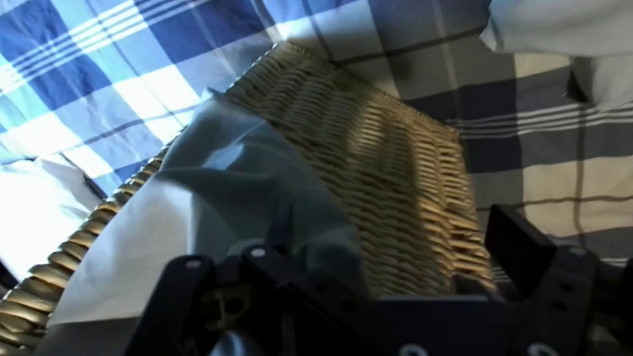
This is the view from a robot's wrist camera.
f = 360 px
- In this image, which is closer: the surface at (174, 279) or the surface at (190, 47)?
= surface at (174, 279)
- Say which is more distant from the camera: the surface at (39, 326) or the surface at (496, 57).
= surface at (496, 57)
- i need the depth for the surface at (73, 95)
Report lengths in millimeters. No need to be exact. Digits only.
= 657
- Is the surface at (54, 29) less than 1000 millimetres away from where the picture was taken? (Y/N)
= Y.
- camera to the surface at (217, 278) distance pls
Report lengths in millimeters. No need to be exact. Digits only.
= 110
